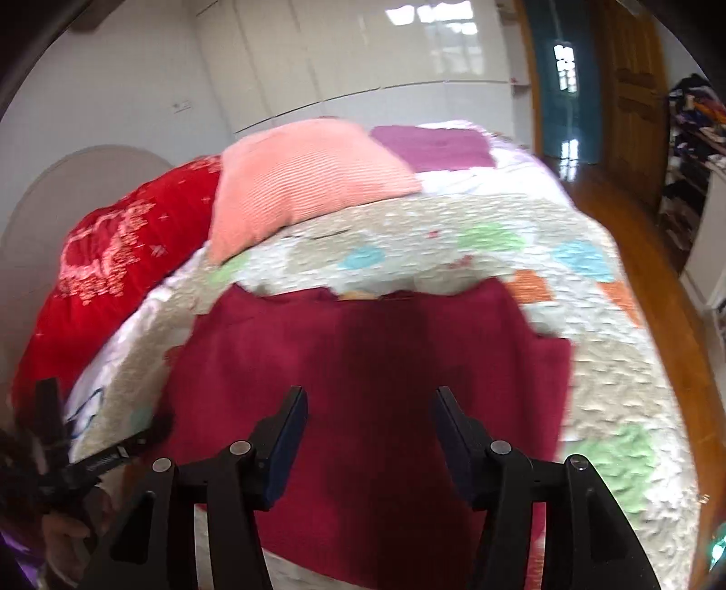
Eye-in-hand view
**Question:** What's the distance from my viewpoint to the point at x=272, y=233? (Unit: centimeters) A rough figure will do. Return JSON.
**Answer:** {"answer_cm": 48}

**Question:** From where the camera sits, does the point at x=557, y=127 lie nearer than the point at x=247, y=486? Return JSON.
**Answer:** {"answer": false}

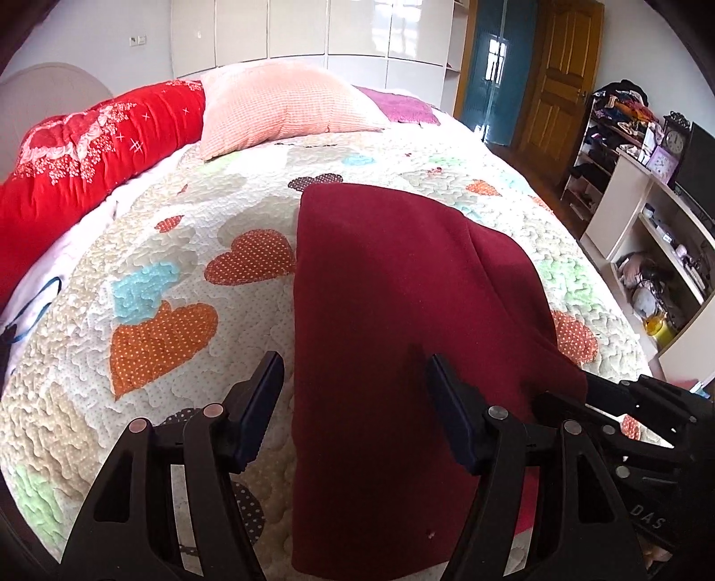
**Question:** What's the distance from my viewpoint to the point at x=333, y=55? (Unit: centimeters) A rough figure will do. Return JSON.
**Answer:** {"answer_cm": 138}

**Question:** From where the camera sits, does the point at x=535, y=174 lie nearer than the point at x=284, y=255? Return JSON.
**Answer:** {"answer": false}

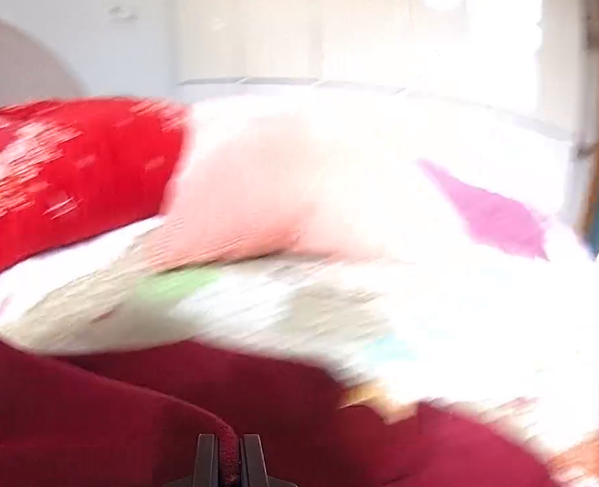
**Question:** What's the distance from my viewpoint to the point at x=365, y=92? (Unit: centimeters) A rough figure will do. Return JSON.
**Answer:** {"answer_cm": 190}

**Question:** From where the camera sits, does the point at x=531, y=245 lie nearer than the point at x=177, y=81? Return JSON.
**Answer:** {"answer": true}

